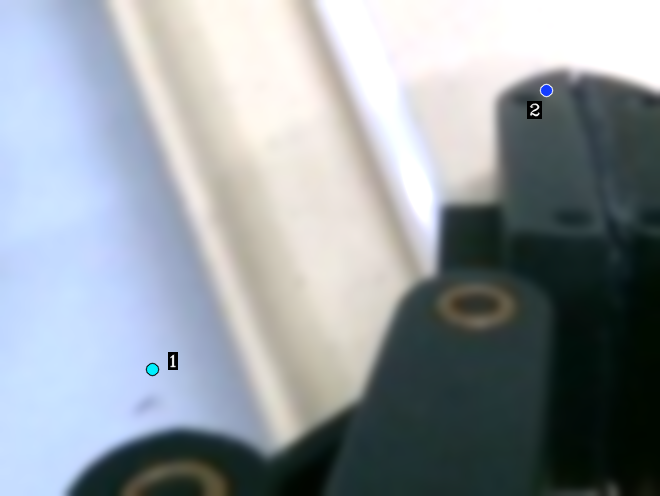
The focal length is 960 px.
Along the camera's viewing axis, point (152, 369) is 10.8 cm out.
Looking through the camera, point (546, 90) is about 10.4 cm away.
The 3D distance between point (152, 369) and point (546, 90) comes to 5.2 cm.
